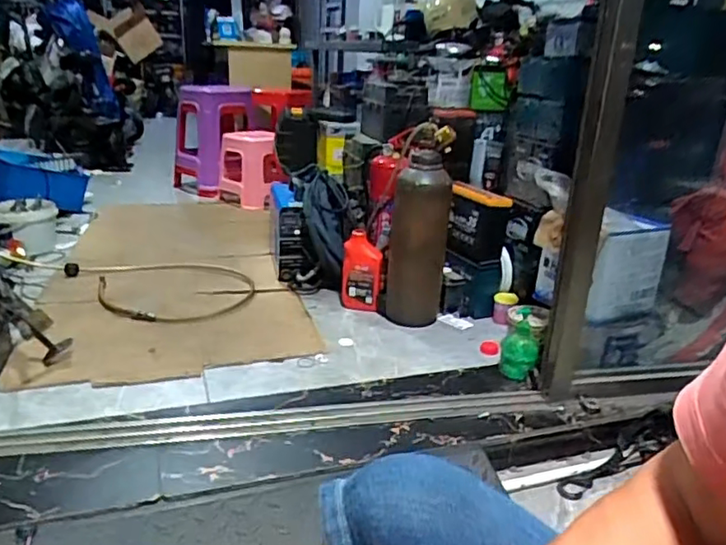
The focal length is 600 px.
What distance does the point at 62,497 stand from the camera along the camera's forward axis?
0.96 meters

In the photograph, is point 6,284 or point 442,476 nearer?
point 442,476

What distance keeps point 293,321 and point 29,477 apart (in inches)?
28.35

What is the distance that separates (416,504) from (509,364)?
100.7cm

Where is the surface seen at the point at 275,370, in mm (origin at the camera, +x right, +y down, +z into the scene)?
(-202, 227, 1380)

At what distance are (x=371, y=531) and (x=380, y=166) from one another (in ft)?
5.03

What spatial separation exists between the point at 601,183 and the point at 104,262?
4.944 feet

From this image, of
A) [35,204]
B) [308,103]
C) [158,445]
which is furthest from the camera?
[308,103]

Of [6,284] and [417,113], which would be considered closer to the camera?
[6,284]

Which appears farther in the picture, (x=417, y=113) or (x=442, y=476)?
(x=417, y=113)

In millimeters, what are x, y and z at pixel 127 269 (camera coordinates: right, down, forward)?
(-745, -9, 1900)

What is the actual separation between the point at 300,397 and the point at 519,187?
2.932ft

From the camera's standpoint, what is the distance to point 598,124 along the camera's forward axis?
1.11m

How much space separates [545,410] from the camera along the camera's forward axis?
1.27 m

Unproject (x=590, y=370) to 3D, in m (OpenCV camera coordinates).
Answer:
(0.514, 0.222, 1.352)

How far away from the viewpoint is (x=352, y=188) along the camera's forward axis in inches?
85.30

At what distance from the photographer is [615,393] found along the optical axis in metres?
1.31

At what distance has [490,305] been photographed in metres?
1.77

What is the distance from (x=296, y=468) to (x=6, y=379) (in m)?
0.68

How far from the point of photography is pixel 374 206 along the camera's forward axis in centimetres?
193.0

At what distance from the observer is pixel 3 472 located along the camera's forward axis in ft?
3.37

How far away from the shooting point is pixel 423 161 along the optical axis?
1544mm

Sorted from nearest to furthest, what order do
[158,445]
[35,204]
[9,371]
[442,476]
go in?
1. [442,476]
2. [158,445]
3. [9,371]
4. [35,204]
